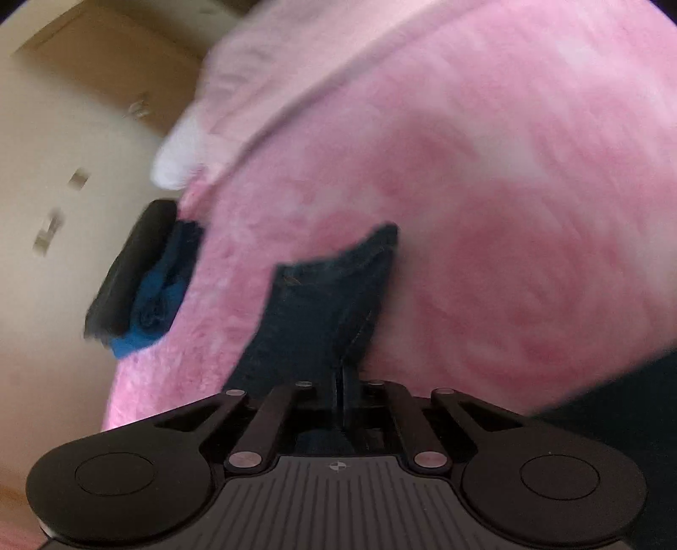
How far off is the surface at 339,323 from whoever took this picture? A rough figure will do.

171 mm

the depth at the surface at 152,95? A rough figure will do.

1220 mm

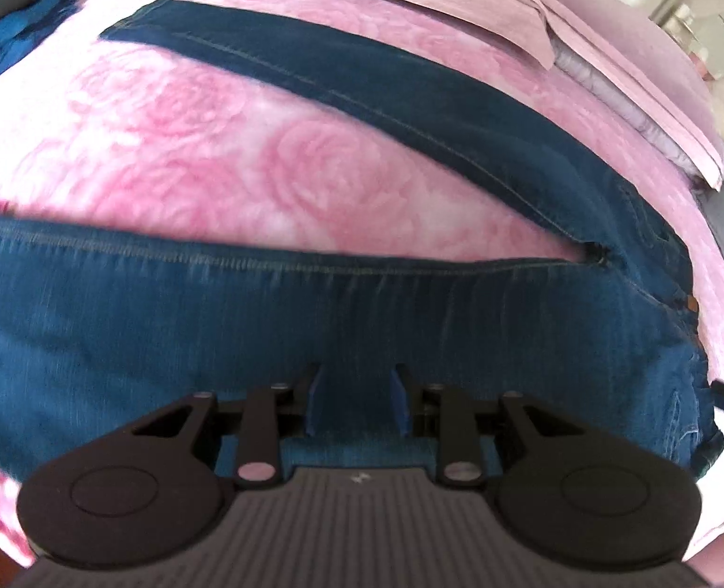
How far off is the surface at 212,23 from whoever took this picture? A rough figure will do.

284 mm

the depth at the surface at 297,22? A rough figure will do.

323 mm

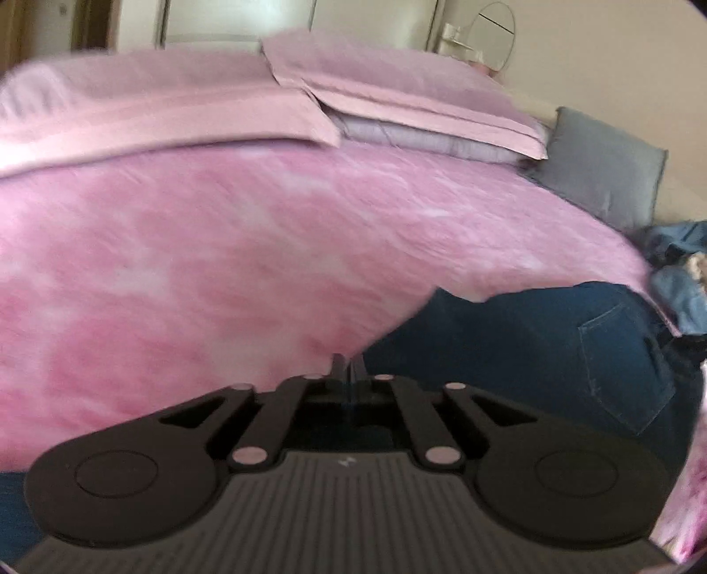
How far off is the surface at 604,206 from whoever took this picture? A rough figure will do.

669 mm

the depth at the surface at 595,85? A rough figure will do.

890 mm

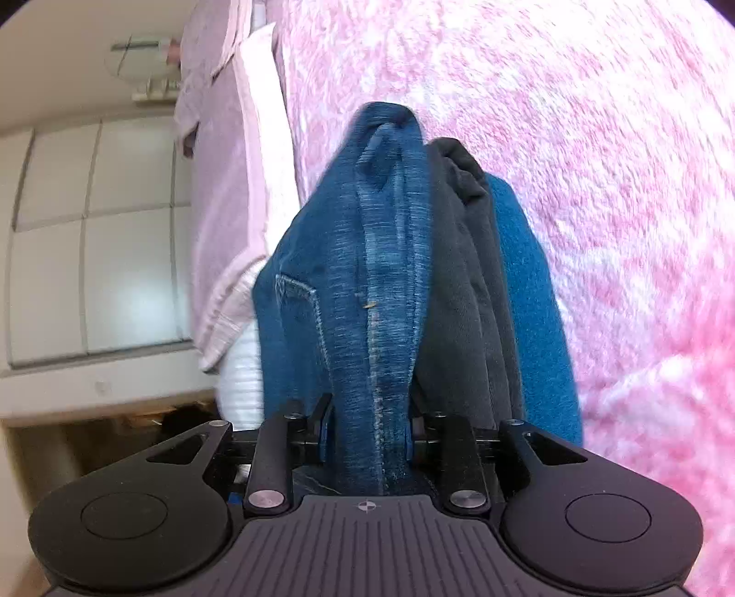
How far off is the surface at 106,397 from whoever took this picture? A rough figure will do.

1500 mm

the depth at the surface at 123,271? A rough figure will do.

1672 mm

